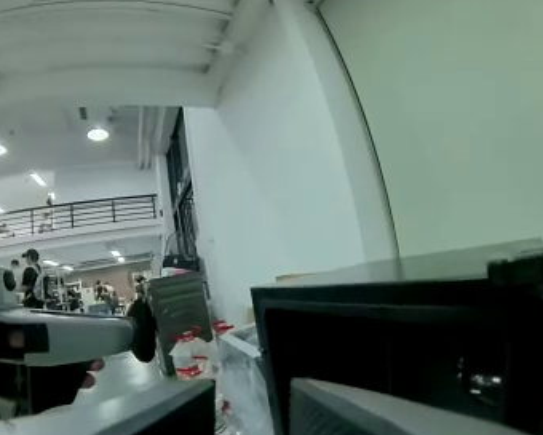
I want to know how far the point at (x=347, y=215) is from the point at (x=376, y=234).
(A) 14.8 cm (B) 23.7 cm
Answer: A
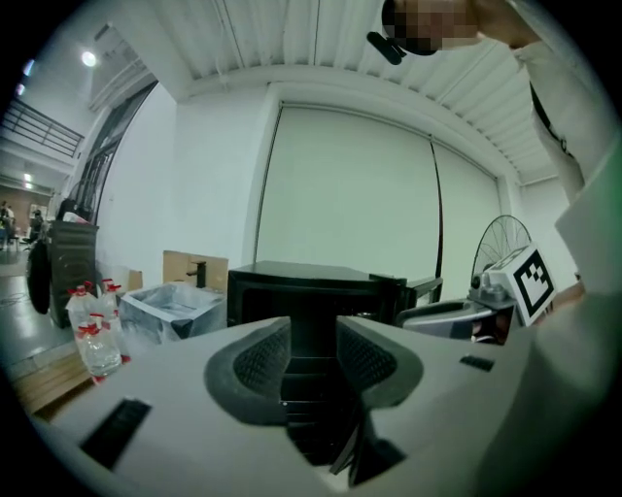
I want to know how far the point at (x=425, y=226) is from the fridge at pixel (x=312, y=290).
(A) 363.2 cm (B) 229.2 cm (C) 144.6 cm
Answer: C
